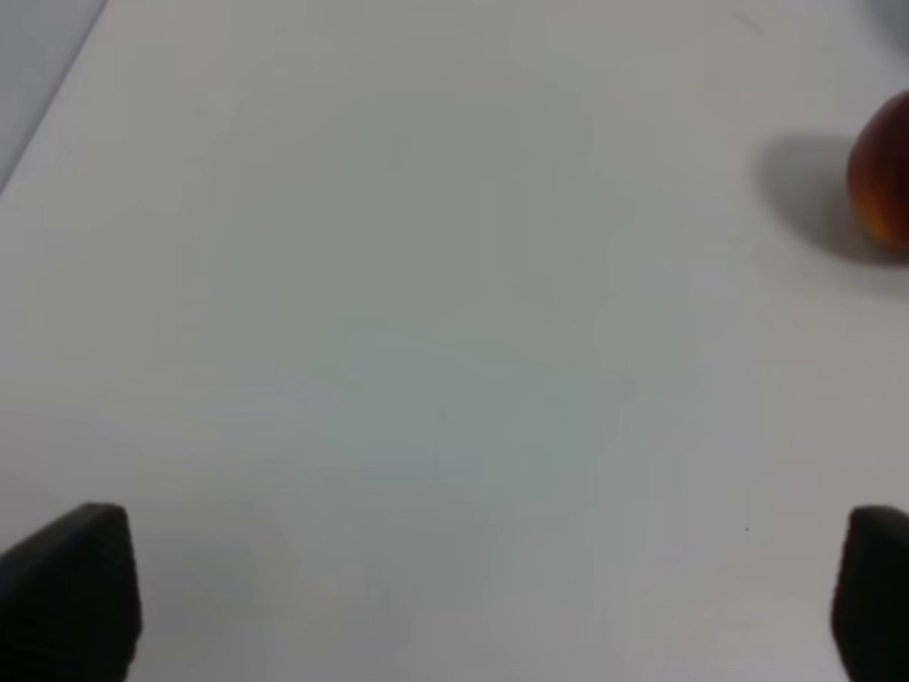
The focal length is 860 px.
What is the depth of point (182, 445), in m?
0.365
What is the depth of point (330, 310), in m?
0.401
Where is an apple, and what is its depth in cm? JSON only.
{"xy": [884, 185], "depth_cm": 39.2}
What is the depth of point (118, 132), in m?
0.452
